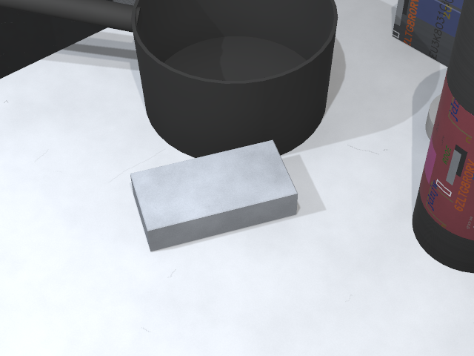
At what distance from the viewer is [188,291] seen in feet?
2.080

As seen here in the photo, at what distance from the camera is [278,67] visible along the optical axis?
0.789m

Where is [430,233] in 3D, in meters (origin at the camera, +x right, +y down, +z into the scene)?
(0.146, 0.042, 0.638)

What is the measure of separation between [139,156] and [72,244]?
103 millimetres

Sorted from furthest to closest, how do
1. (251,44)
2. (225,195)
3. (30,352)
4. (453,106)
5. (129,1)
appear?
(129,1) > (251,44) > (225,195) > (30,352) > (453,106)

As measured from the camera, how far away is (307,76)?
0.668 m

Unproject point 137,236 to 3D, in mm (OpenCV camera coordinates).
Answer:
(-79, 46, 668)

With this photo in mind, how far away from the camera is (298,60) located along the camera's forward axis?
31.29 inches

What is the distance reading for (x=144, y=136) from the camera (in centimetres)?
73.9

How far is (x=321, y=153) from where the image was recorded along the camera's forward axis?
2.372ft

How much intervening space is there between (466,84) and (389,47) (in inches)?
11.54

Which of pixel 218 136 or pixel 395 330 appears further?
pixel 218 136

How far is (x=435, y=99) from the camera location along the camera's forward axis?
73.8cm

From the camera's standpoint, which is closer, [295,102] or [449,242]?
[449,242]

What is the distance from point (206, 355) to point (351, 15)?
401mm

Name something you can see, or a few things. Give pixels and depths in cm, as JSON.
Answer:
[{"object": "pot", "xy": [221, 55], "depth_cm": 80.0}]

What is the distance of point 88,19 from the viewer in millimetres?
702

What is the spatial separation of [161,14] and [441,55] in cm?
26.3
